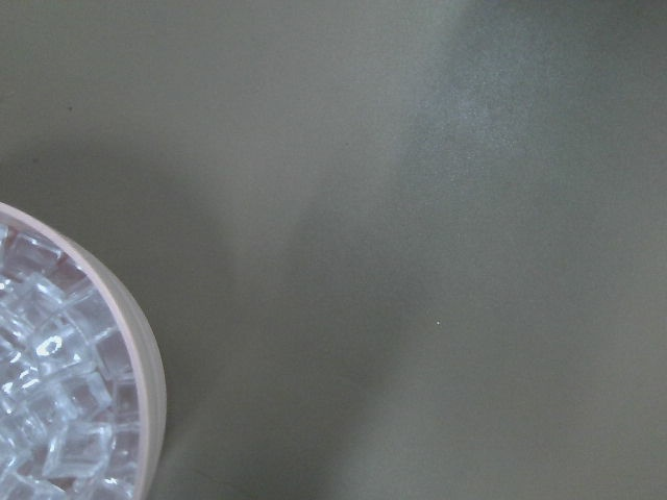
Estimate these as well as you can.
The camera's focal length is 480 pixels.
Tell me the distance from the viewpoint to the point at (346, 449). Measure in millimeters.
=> About 278 mm.
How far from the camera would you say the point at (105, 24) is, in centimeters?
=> About 30.8 cm.
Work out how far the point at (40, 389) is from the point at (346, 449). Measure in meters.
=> About 0.162 m.
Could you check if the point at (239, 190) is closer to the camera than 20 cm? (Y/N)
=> N.
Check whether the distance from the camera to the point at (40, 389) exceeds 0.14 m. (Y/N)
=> Y.
